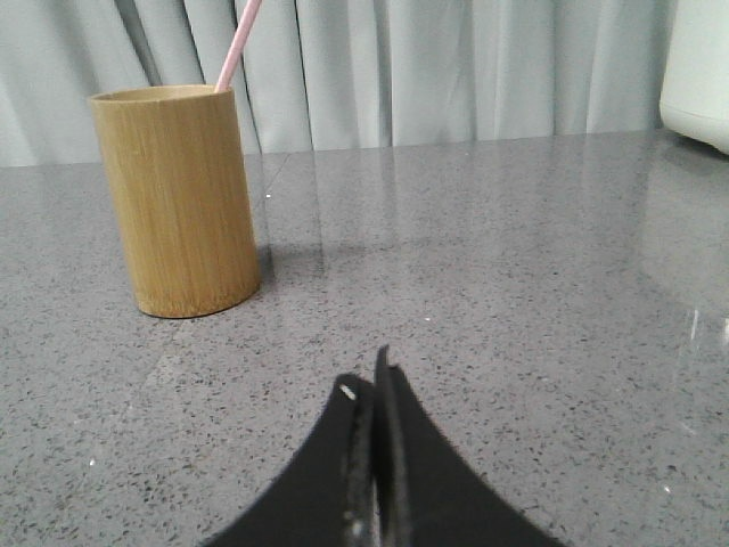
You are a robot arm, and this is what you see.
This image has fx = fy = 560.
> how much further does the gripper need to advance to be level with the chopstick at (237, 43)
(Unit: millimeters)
It's 252mm.
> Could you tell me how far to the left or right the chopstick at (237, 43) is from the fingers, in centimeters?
Roughly 8cm left.
